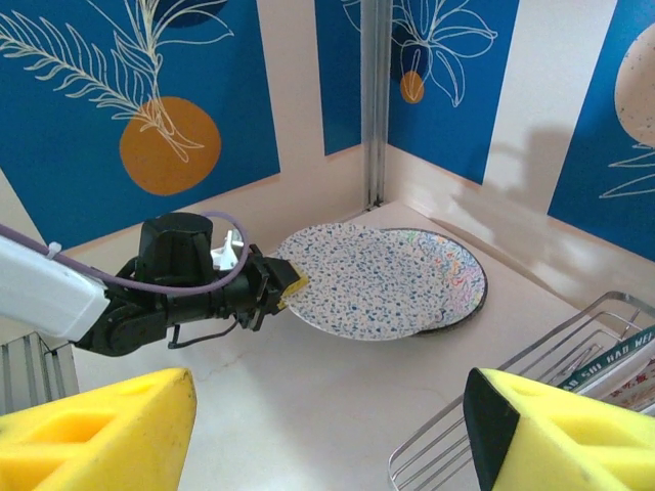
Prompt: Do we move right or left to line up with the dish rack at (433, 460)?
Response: right

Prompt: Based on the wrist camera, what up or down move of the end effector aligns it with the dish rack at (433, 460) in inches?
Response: 14.2 inches down

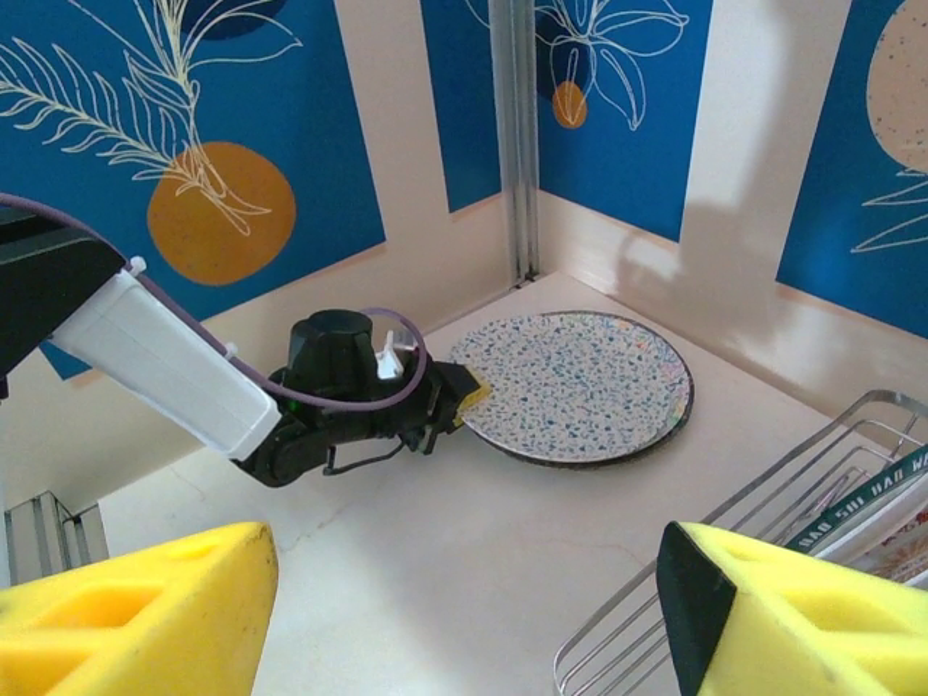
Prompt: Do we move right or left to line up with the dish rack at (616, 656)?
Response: right

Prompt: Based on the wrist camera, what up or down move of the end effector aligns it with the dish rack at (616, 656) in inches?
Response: 13.8 inches down

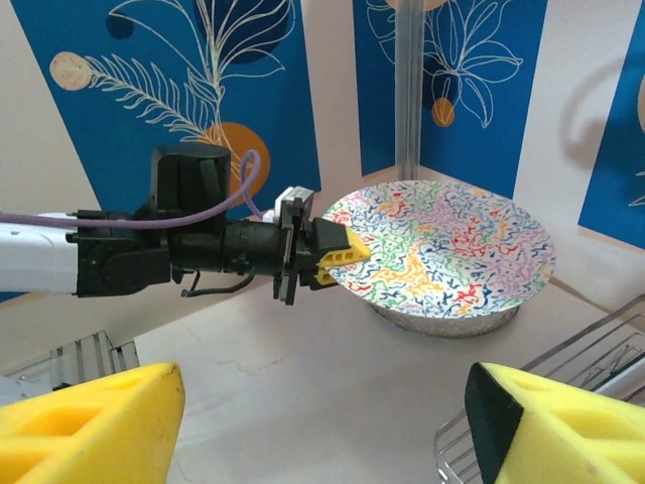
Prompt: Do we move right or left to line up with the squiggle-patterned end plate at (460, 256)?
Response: right

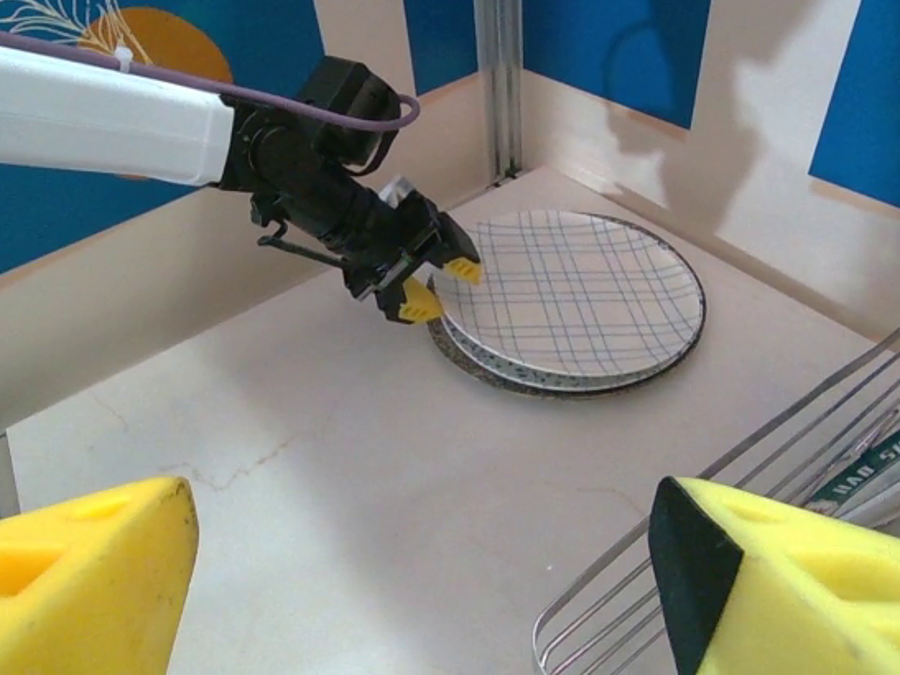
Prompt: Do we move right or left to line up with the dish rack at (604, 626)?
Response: right

